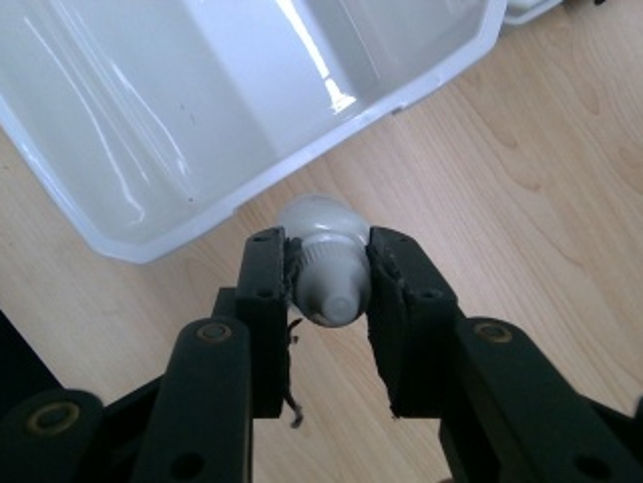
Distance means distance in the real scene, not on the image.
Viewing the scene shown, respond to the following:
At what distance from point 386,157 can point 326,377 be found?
0.157 meters

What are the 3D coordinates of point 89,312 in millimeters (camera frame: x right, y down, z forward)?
(-158, 49, 287)

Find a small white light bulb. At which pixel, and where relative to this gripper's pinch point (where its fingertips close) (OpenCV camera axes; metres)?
[324,224], offset (-0.001, -0.011, 0.007)

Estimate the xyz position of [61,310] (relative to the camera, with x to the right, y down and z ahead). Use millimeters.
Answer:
(-177, 47, 284)

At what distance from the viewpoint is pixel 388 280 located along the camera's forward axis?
89 mm

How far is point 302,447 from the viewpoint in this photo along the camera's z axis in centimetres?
31.7

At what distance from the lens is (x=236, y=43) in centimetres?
26.7

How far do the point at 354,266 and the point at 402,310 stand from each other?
0.87 inches

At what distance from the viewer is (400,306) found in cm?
8.1

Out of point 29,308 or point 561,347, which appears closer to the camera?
point 29,308

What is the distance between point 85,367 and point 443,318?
292 millimetres

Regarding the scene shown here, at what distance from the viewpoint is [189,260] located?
0.942ft

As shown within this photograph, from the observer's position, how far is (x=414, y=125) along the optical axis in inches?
11.32

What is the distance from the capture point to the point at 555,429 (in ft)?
0.176

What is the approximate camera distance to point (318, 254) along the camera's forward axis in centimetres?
10.4

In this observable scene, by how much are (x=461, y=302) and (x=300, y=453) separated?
159 millimetres

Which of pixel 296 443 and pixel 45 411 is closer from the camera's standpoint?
pixel 45 411
